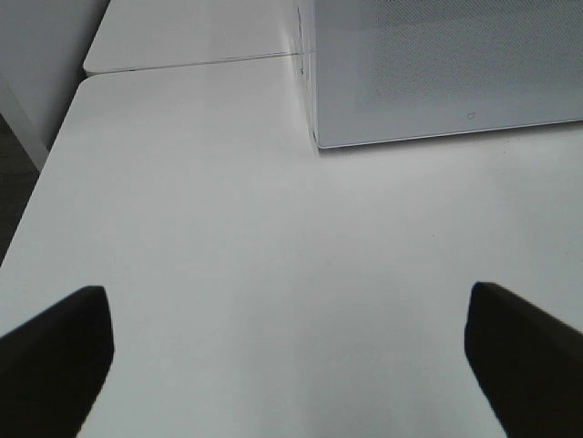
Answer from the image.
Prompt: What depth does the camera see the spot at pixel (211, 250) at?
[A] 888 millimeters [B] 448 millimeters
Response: B

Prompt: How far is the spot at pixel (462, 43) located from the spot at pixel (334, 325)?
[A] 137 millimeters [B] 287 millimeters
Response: B

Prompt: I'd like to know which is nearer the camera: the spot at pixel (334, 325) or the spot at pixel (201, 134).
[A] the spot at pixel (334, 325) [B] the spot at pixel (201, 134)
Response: A

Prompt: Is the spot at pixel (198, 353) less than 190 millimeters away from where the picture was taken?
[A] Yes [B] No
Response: B

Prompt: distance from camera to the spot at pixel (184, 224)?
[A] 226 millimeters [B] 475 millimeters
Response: B

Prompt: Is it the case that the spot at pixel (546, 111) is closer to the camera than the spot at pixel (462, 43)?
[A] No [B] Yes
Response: A

